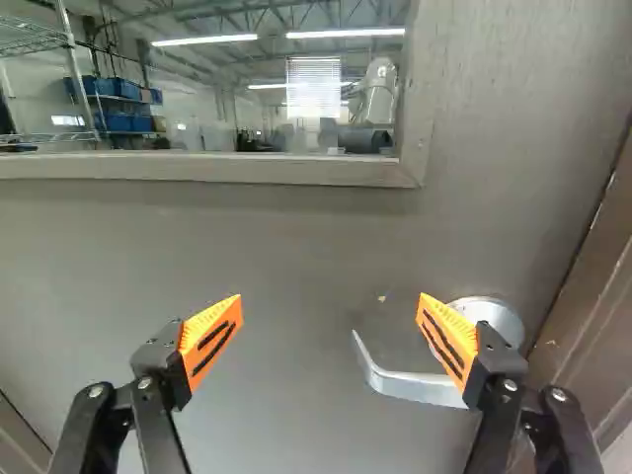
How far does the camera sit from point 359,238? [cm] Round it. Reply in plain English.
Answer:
From the viewpoint of this photo, point 359,238 is 23 cm away.
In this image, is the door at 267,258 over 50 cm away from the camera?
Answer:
no
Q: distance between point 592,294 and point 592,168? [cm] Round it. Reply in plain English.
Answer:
Going straight from point 592,294 to point 592,168 covers 10 cm.
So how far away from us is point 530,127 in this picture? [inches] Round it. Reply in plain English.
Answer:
From the lens, point 530,127 is about 7 in away.
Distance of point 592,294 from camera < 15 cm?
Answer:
no
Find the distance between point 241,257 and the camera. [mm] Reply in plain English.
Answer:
Relative to the camera, point 241,257 sits at a depth of 257 mm.
